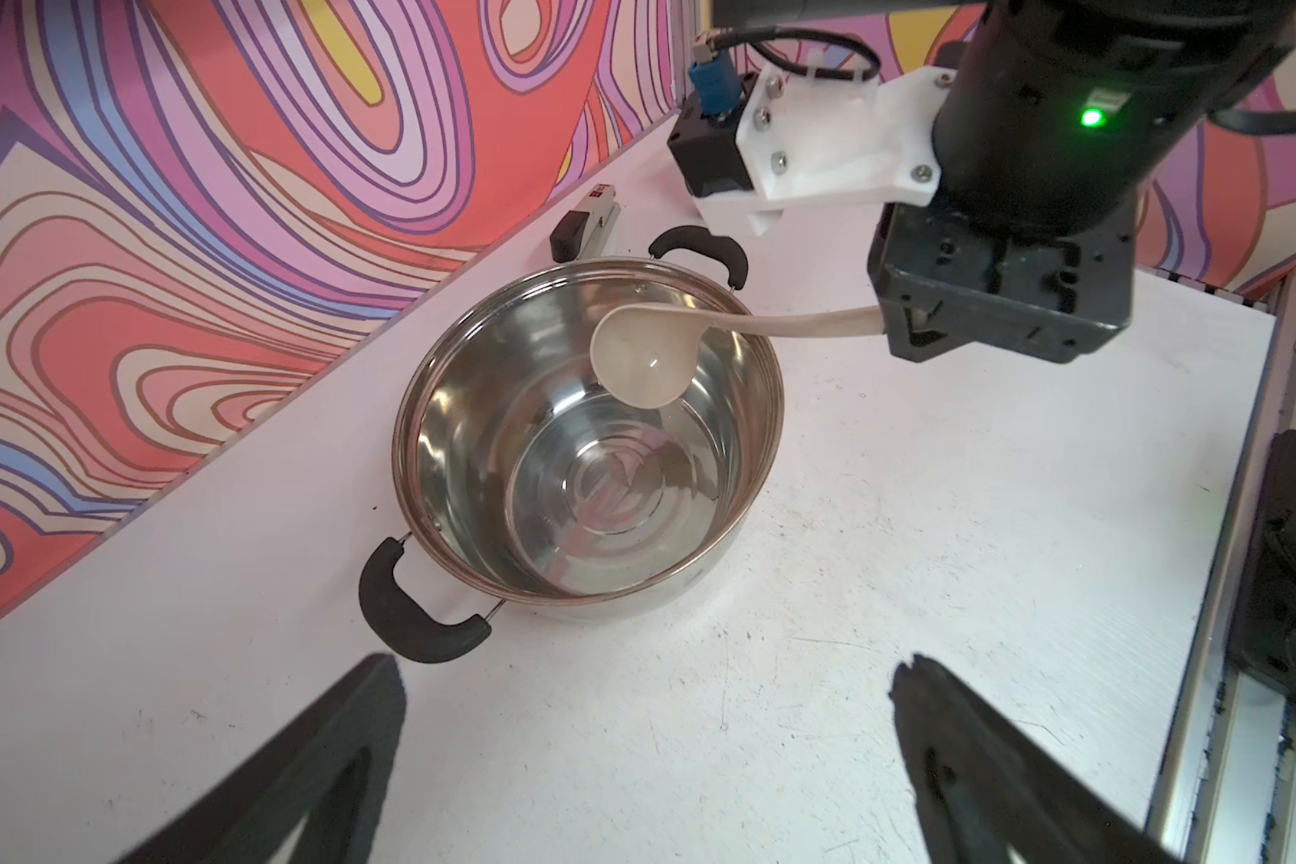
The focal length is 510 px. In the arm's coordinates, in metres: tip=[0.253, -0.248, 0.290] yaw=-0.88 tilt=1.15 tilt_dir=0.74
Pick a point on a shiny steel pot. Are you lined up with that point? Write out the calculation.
Shiny steel pot: pixel (469, 422)
Where the gripper would land if lowered straight down: (699, 795)
Offset right in the picture ≈ -0.163 m
Offset up in the picture ≈ 0.217 m
Picture right, in the arm's axes = (cos(yaw), sin(yaw)) = (cos(-0.88), sin(-0.88)) = (0.637, -0.771)
Picture up, in the arm's axes = (-sin(yaw), cos(yaw)) = (0.771, 0.637)
Move = offset right × picture right + offset up × picture up = -0.163 × (0.637, -0.771) + 0.217 × (0.771, 0.637) = (0.063, 0.264) m
Goal = tip + move = (0.253, -0.248) + (0.063, 0.264) = (0.316, 0.016) m
Length of the move = √(0.063² + 0.264²) = 0.271 m
Lined up (within 0.02 m)? 0.271 ≥ 0.02, so no
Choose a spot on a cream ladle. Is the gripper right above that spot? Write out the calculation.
Cream ladle: pixel (644, 355)
Where the gripper would land if lowered straight down: (699, 795)
Offset right in the picture ≈ -0.024 m
Offset up in the picture ≈ 0.243 m
Picture right, in the arm's axes = (cos(yaw), sin(yaw)) = (cos(-0.88), sin(-0.88)) = (0.637, -0.771)
Picture up, in the arm's axes = (-sin(yaw), cos(yaw)) = (0.771, 0.637)
Move = offset right × picture right + offset up × picture up = -0.024 × (0.637, -0.771) + 0.243 × (0.771, 0.637) = (0.172, 0.173) m
Goal = tip + move = (0.253, -0.248) + (0.172, 0.173) = (0.425, -0.075) m
Length of the move = √(0.172² + 0.173²) = 0.244 m
Lined up (within 0.02 m)? 0.244 ≥ 0.02, so no
